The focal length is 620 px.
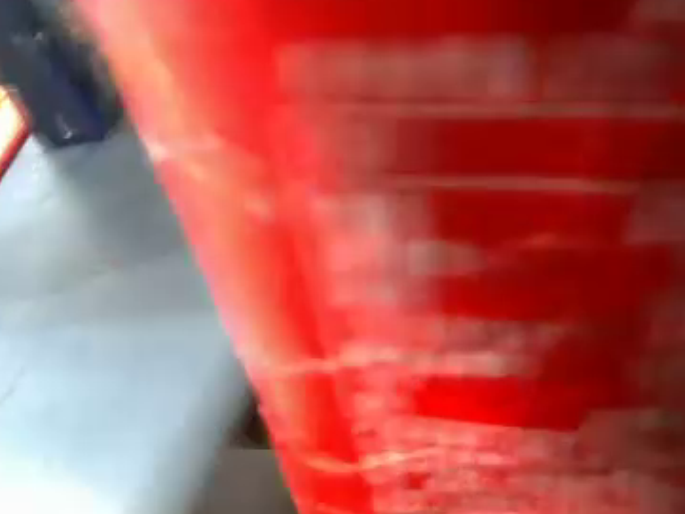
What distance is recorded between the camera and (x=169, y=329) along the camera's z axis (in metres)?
0.23

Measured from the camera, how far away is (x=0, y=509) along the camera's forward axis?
0.637ft

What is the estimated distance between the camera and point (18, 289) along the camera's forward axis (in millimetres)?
262

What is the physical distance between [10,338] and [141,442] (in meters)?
0.08

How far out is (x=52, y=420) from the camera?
21.4 centimetres

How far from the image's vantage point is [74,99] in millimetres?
310

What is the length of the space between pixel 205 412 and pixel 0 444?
0.218 feet

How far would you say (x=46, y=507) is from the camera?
0.628ft

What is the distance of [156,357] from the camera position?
0.734 ft

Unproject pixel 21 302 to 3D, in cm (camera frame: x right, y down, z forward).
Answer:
(-12.2, 1.8, 25.6)

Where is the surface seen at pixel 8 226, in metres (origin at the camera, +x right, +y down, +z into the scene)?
(-0.146, -0.013, 0.295)

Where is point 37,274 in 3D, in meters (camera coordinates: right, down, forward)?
(-0.122, 0.007, 0.267)

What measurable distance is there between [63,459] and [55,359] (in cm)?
4.3

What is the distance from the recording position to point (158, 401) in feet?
0.69

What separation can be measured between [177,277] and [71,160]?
11.6cm

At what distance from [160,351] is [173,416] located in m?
0.03

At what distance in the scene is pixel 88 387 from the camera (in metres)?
0.22
